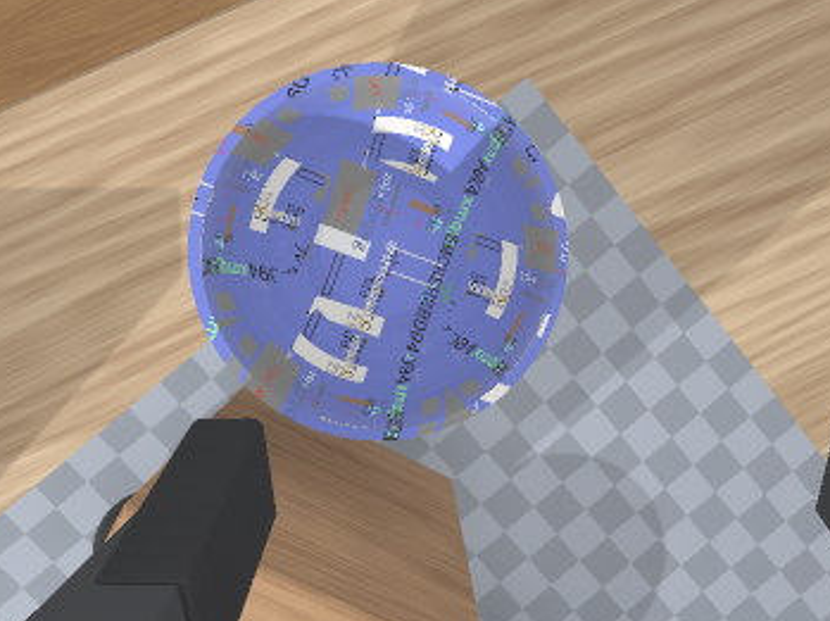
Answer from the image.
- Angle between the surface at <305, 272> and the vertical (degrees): 46°
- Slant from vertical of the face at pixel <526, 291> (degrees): 19°
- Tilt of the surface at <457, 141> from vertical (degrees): 29°
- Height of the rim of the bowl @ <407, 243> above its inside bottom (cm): 6cm
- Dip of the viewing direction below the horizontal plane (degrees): 83°
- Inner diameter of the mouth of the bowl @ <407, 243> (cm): 12cm
